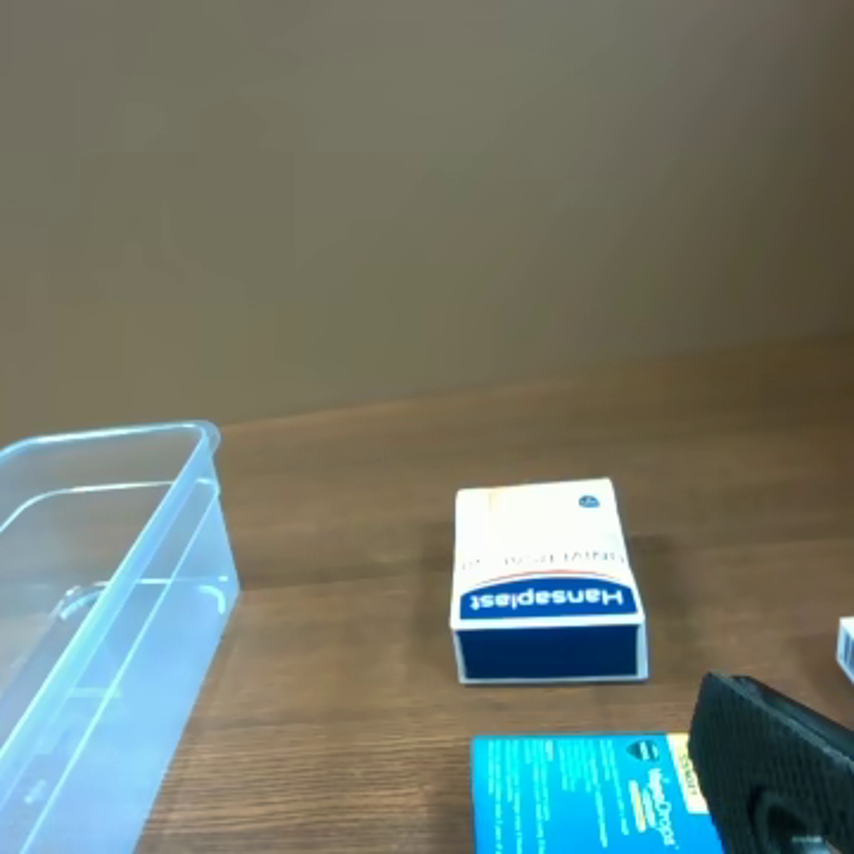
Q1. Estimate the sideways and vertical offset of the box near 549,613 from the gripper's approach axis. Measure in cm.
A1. right: 8.4 and down: 13.4

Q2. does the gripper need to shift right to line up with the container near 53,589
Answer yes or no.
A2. No.

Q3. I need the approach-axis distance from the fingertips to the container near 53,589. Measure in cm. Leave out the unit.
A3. 29.1

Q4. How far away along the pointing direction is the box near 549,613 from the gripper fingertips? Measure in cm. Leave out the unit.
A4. 18.8

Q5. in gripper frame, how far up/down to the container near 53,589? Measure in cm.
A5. down: 20.0

